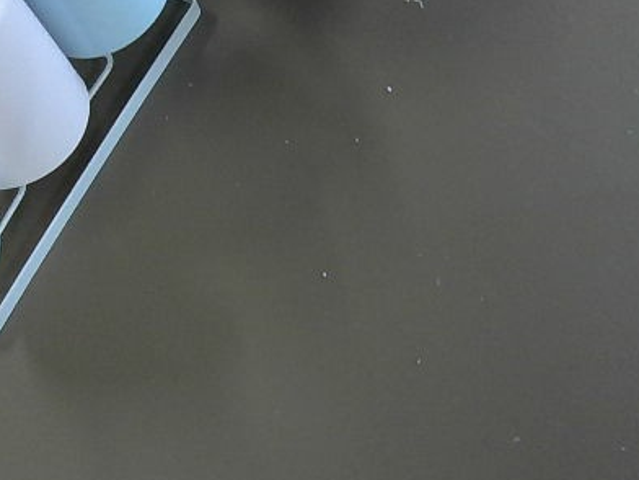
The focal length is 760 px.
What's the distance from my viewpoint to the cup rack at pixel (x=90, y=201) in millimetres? 427
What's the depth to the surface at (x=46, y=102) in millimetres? 316
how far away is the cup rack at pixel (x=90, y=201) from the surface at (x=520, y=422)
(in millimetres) 260
